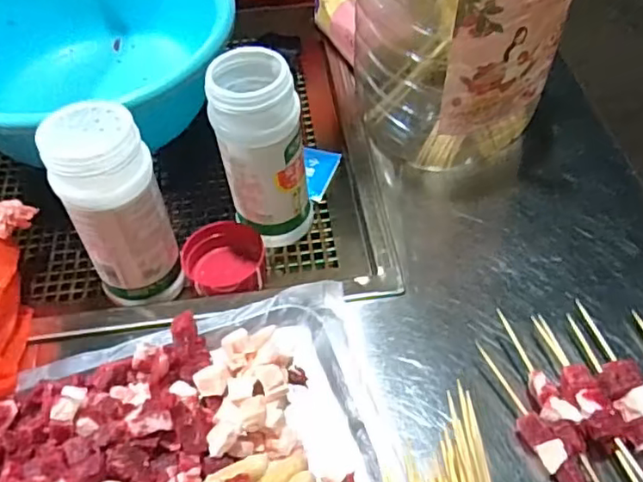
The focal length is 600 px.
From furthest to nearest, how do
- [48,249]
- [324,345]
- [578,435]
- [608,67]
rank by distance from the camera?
[608,67], [48,249], [324,345], [578,435]

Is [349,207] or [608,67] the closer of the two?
[349,207]

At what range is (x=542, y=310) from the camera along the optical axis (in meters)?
0.443

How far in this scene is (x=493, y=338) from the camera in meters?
0.429

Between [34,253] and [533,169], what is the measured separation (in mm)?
440

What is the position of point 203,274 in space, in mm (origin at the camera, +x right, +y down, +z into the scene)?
(-96, 27, 492)

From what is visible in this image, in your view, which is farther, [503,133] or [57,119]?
[503,133]

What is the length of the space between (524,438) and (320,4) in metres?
0.463

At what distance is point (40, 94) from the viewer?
0.614m

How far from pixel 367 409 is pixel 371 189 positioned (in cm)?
20.6

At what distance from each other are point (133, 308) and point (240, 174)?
0.131m

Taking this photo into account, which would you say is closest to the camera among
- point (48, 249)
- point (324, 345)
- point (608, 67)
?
point (324, 345)

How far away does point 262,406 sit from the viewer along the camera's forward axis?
0.367 metres

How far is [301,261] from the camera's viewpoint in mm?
506

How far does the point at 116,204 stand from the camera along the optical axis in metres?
0.395

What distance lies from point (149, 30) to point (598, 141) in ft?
1.651

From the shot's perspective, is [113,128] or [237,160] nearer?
[113,128]

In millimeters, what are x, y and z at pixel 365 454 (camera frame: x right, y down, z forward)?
(27, 132, 372)

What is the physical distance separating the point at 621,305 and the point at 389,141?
0.236 meters

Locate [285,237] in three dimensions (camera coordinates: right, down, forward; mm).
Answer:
(-30, -3, 508)

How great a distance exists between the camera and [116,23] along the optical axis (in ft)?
2.269

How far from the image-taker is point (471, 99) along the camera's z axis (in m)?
0.461

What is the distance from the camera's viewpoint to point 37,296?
0.494 meters
